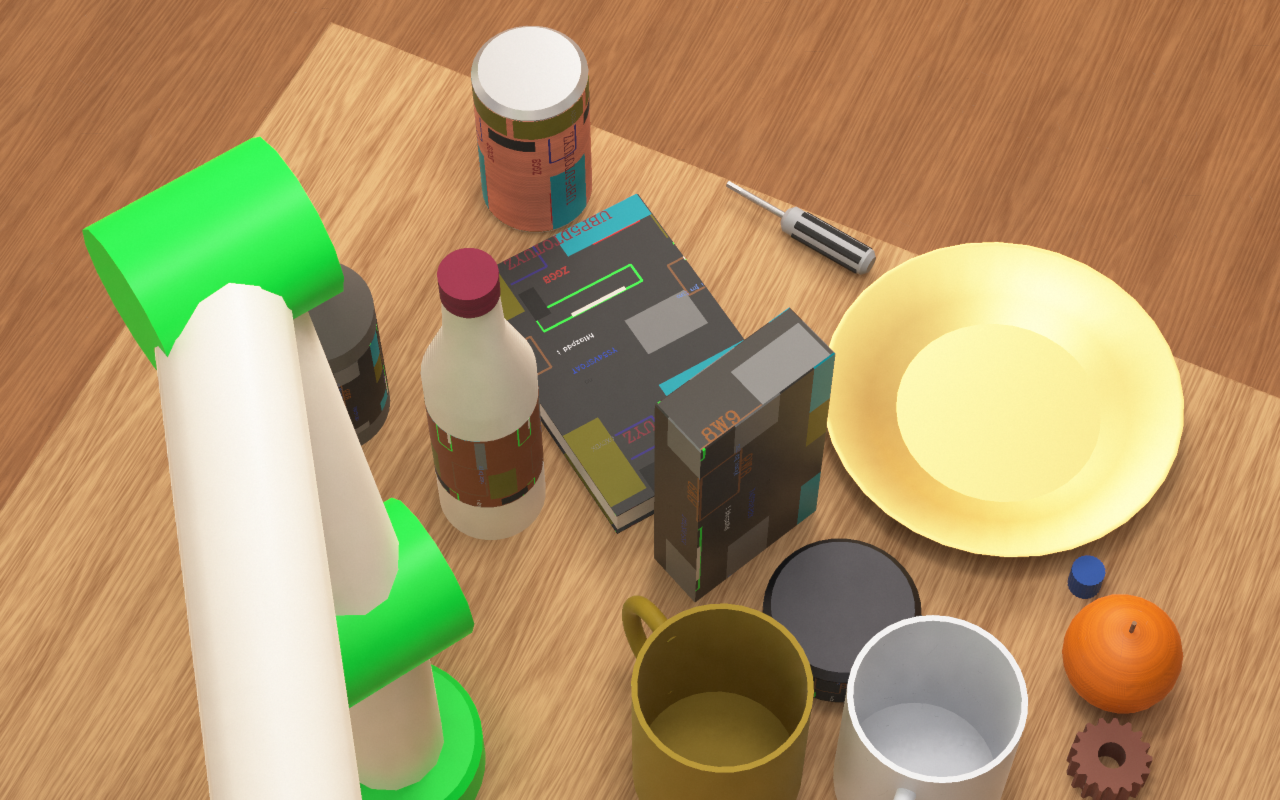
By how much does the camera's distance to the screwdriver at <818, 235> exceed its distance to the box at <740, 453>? 0.7 feet
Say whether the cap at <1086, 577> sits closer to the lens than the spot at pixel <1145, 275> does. Yep
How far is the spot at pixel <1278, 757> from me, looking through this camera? 4.5 feet
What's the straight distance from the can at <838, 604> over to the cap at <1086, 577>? 0.5 feet
